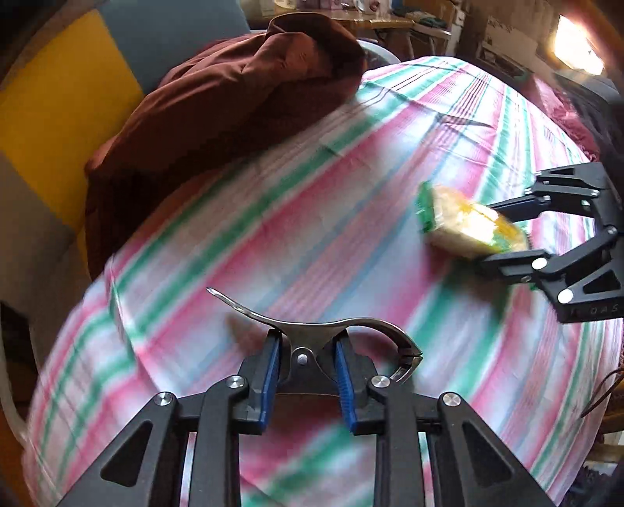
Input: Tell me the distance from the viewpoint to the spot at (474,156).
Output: Roughly 6.9 in.
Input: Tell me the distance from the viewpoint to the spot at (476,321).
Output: Roughly 4.8 in.
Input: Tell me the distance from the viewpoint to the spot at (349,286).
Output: Roughly 5.3 in.
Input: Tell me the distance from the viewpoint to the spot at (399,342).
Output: Roughly 4.6 in.
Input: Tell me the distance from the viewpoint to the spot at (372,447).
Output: Roughly 4.0 in.
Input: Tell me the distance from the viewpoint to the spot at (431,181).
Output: Roughly 6.4 in.
